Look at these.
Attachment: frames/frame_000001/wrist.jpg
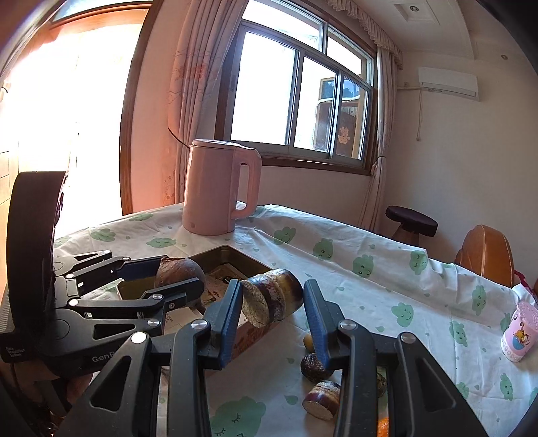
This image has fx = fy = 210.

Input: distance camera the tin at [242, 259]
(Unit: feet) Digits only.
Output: 1.1
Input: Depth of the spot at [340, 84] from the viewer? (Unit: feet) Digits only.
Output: 4.9
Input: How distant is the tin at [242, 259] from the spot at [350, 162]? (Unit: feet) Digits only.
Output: 6.6
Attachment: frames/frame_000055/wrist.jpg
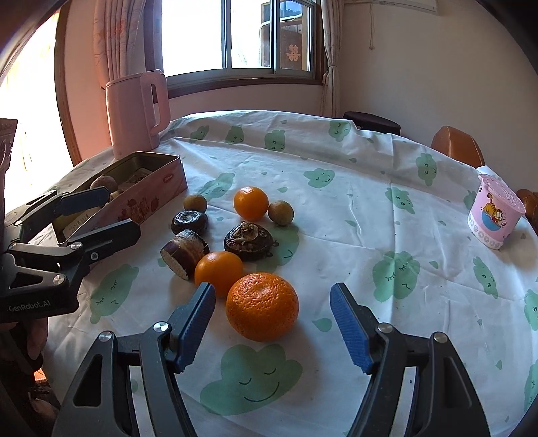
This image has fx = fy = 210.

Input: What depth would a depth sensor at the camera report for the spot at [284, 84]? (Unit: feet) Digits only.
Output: 4.9
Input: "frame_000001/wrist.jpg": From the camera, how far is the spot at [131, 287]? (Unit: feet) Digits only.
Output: 0.7
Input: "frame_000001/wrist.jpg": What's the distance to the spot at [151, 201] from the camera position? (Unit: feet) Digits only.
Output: 3.3
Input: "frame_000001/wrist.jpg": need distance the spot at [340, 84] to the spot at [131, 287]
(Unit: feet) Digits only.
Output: 6.9
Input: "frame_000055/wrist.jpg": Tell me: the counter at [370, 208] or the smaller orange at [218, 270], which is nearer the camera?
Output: smaller orange
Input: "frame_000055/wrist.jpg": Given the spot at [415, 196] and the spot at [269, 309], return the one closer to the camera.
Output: spot at [269, 309]
